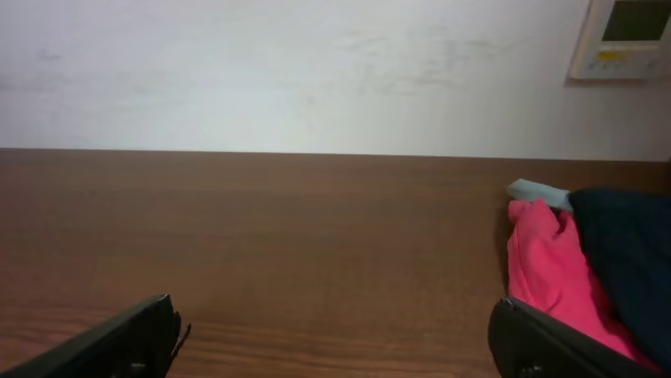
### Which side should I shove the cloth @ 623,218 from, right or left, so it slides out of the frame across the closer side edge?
Left.

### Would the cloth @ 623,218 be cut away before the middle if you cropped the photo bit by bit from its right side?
Yes.

